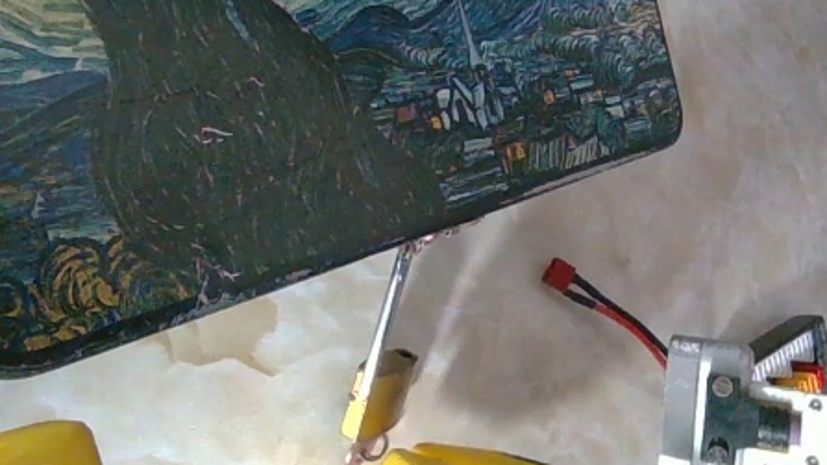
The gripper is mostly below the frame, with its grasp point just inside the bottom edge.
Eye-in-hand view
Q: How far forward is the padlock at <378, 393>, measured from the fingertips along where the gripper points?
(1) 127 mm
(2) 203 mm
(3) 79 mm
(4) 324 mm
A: 1
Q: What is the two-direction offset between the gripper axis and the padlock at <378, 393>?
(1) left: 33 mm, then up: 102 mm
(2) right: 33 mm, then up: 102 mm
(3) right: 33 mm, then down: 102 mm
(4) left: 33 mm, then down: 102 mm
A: 4
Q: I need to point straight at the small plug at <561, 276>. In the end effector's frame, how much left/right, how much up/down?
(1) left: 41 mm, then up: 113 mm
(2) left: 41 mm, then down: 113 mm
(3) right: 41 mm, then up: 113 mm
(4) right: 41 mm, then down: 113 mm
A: 4
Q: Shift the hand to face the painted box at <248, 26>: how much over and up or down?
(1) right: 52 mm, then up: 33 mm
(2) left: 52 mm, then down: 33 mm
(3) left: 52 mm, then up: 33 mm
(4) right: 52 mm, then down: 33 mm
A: 3
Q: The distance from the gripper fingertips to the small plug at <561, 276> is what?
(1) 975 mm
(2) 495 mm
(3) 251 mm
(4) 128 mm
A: 3
